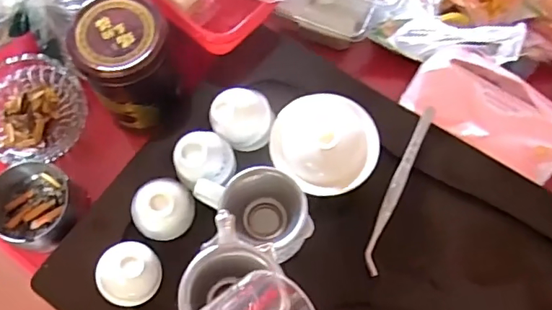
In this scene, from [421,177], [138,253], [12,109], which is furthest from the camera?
[12,109]

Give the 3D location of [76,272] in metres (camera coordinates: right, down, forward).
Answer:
(-0.182, 0.107, 0.464)

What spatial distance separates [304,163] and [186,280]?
16.1 cm

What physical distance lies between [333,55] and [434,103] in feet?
0.511

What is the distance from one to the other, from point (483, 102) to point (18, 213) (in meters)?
0.475

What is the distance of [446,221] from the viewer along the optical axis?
0.495 metres

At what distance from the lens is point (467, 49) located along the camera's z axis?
1.695ft

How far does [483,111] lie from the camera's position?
19.47 inches

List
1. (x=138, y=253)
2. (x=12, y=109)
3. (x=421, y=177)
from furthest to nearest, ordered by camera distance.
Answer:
(x=12, y=109) > (x=421, y=177) > (x=138, y=253)

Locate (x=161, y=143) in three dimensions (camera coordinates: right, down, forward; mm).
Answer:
(-120, -12, 536)

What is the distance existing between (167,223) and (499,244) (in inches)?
12.07

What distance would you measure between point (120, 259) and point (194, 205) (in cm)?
8.7

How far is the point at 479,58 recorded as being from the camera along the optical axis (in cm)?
51.0

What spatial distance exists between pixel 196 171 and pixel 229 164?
0.122 feet

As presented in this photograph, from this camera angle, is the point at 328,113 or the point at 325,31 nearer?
the point at 328,113

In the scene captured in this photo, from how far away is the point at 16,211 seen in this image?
1.752ft

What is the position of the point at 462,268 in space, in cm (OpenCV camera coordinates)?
(17.1, 10.5, 48.7)

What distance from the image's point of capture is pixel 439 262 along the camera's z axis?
1.596 feet

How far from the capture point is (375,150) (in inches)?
18.05

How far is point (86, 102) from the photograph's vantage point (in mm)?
558

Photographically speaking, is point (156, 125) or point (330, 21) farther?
point (330, 21)

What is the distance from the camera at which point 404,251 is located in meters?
0.481

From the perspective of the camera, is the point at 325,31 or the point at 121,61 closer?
the point at 121,61
